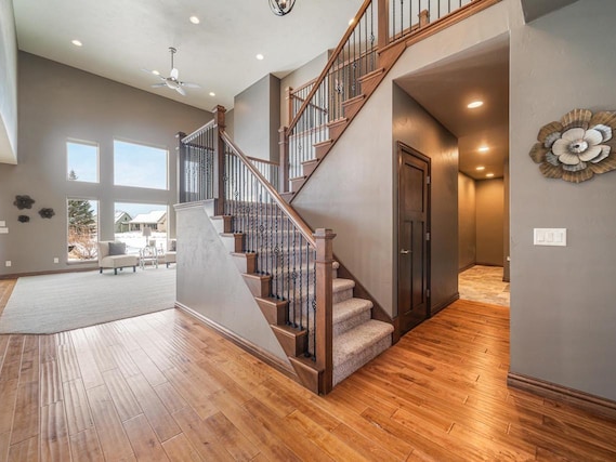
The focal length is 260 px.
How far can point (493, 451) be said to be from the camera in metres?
1.48

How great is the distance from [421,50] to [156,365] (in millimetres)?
3980

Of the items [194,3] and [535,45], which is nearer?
[535,45]

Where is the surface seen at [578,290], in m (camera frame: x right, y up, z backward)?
(1.91, -0.42, -1.84)

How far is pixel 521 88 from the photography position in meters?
2.05

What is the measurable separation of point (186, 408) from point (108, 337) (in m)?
1.85

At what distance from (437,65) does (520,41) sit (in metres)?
0.67

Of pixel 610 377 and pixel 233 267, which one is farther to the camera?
pixel 233 267

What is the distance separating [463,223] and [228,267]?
7.04m

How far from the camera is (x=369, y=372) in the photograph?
233cm

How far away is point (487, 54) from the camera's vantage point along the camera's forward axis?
94.4 inches

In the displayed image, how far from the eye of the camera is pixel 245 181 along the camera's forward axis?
3122 mm

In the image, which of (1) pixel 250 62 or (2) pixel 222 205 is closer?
(2) pixel 222 205

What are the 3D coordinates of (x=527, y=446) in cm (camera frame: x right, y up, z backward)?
(127, -124, -151)

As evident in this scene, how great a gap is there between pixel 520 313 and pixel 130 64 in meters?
9.96

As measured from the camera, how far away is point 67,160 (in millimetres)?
7658

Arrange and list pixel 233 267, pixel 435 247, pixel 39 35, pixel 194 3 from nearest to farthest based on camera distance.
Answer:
pixel 233 267, pixel 435 247, pixel 194 3, pixel 39 35

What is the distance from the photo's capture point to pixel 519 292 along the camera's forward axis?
6.81ft

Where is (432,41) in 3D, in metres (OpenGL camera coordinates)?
(1.23, 1.87, -2.60)

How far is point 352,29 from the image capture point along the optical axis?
124 inches

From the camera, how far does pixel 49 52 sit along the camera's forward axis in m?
7.00

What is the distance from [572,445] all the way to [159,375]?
9.44ft

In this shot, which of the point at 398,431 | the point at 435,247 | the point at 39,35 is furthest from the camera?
the point at 39,35
